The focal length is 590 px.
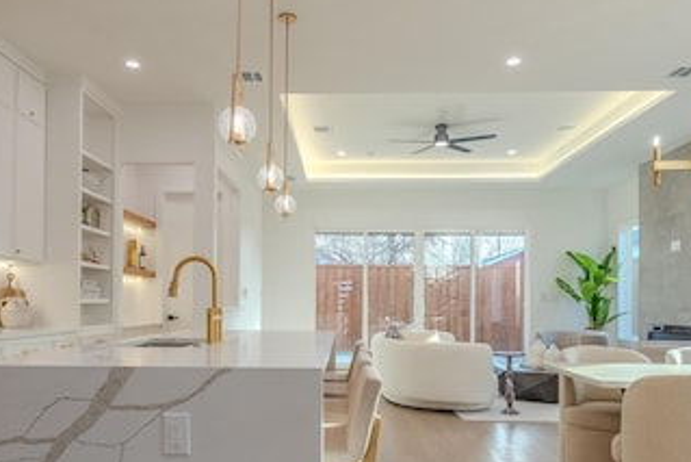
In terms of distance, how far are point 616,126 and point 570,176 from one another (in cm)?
215

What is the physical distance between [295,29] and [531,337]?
6.48 metres

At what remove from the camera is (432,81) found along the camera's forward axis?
4.96m

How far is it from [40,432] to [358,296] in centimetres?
773

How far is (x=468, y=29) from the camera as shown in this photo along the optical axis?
4.08 meters

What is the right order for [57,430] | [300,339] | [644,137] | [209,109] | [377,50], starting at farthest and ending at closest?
[644,137] → [209,109] → [377,50] → [300,339] → [57,430]

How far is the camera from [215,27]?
4.02 m

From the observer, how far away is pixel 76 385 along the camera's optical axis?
1.59 m

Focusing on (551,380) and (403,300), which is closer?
(551,380)

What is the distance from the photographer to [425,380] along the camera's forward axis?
5533 mm

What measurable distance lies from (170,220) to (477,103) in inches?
139

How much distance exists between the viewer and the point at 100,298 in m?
5.01

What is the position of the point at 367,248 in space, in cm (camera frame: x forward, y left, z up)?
(934, -33, -32)

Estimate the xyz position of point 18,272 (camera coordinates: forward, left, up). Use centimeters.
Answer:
(448, 252, -33)

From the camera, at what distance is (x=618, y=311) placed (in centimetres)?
899

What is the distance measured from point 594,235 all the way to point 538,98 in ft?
12.4

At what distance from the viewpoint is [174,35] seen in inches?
163

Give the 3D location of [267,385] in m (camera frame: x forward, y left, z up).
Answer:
(1.59, 0.22, -0.43)

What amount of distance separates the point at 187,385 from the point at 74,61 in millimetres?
3728

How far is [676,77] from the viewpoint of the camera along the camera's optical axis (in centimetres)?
492

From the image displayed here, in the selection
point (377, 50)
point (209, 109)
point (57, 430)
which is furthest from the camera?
point (209, 109)

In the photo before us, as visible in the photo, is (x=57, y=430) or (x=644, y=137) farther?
(x=644, y=137)

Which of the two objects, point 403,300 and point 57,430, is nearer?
point 57,430
